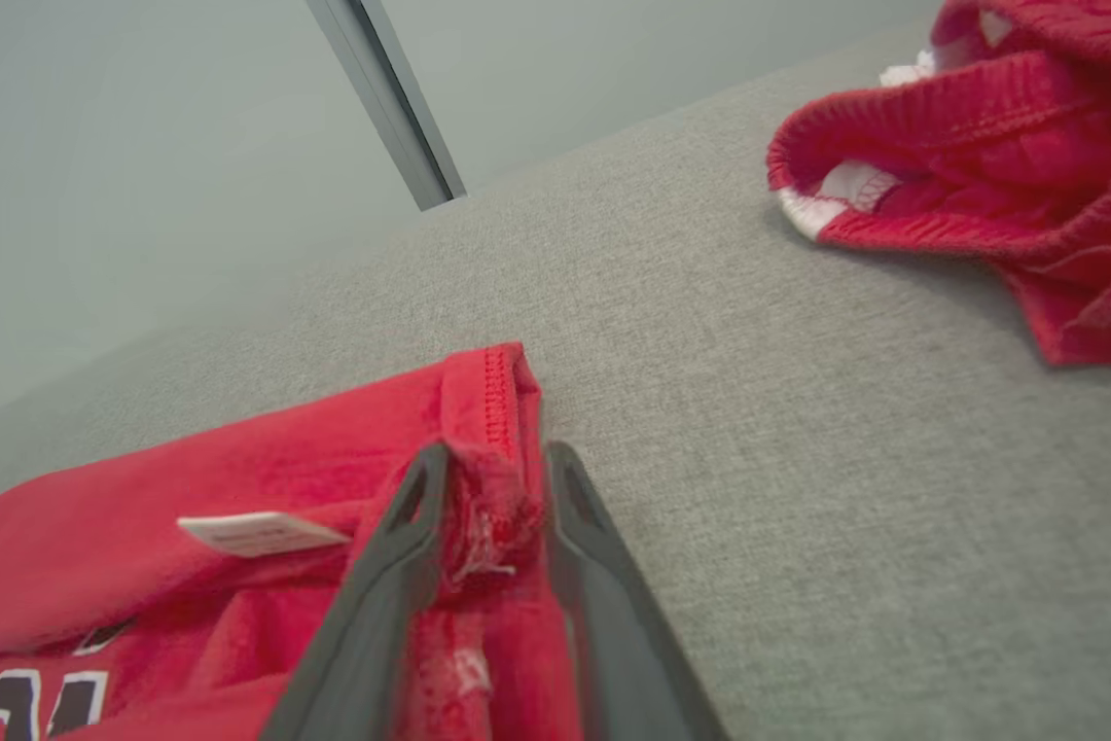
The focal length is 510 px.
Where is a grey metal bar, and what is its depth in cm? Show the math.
Position in the image: (388, 103)
Edges: (366, 108), (416, 81)
Size in pixels = √((416 − 366)² + (108 − 81)²) = 57 px
Real size ≈ 6.6 cm
Depth = focal length × real size / size in pixels = 510 × 6.6 / 57 = 59.1 cm
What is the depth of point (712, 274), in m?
0.16
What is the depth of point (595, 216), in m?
0.22
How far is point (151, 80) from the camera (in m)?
0.57
